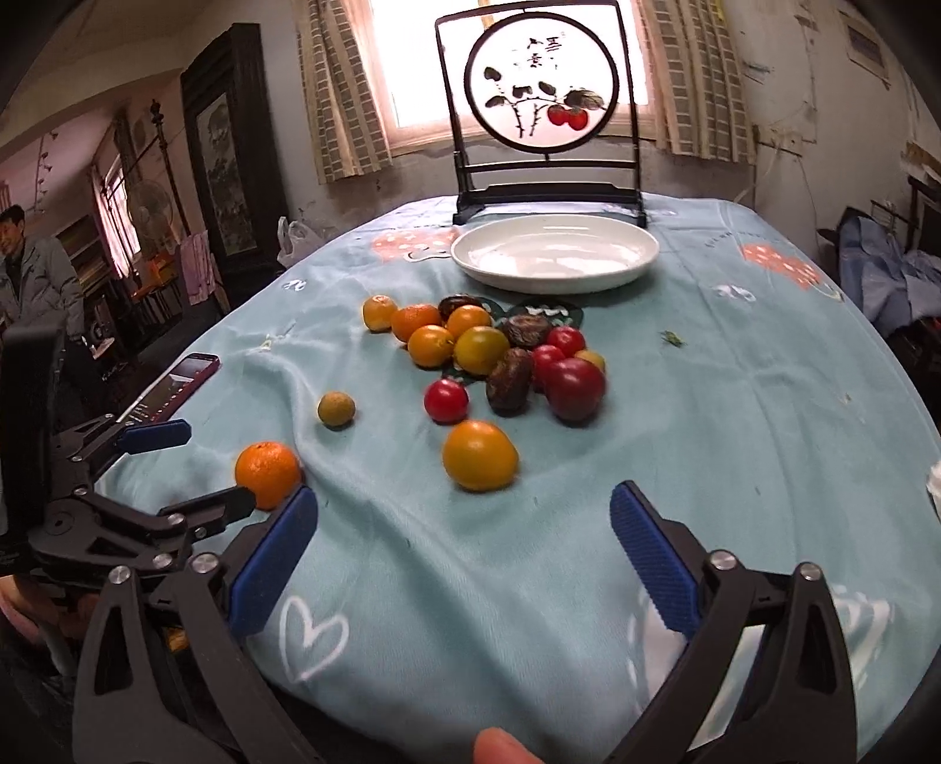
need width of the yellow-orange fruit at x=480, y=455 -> 4.2 cm, roughly.
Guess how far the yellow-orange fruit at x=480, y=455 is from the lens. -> About 18.5 cm.
